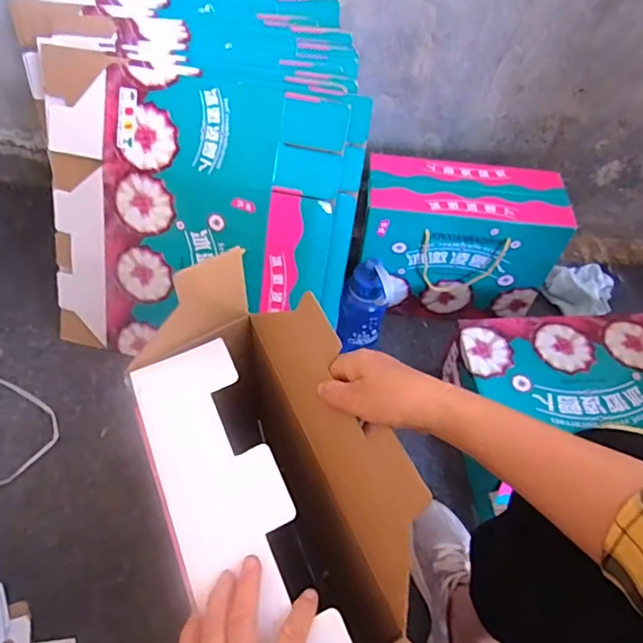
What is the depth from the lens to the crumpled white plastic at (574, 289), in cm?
108.5
